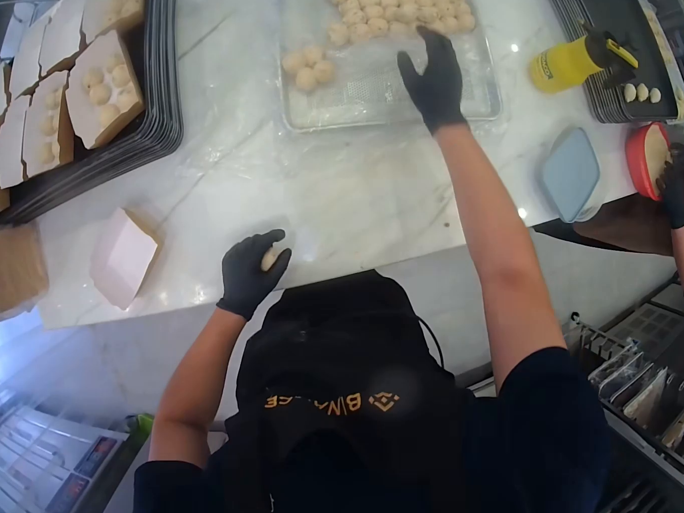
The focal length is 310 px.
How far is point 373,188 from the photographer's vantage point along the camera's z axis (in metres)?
0.524

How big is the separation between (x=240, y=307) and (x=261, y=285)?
0.049 m

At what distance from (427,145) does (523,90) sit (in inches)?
9.64

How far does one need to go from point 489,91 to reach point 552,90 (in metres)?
0.180

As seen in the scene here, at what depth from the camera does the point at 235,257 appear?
461 mm

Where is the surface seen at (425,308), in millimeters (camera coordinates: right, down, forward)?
(384, 246, 1377)

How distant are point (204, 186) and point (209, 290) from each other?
7.78 inches

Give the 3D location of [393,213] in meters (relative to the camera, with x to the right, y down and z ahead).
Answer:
(0.090, -0.075, 0.537)

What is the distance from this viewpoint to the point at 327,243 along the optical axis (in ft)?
1.793

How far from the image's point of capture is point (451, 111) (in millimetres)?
374

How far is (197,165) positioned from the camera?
0.486 metres

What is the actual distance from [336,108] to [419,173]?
0.607 feet

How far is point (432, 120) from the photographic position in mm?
381

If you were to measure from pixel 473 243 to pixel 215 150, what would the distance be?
17.52 inches

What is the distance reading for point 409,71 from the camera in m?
0.364

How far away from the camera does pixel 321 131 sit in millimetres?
484

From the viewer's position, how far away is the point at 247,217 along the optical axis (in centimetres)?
52.5

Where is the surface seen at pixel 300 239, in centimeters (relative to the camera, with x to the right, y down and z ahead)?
(-7.4, -2.9, 54.1)
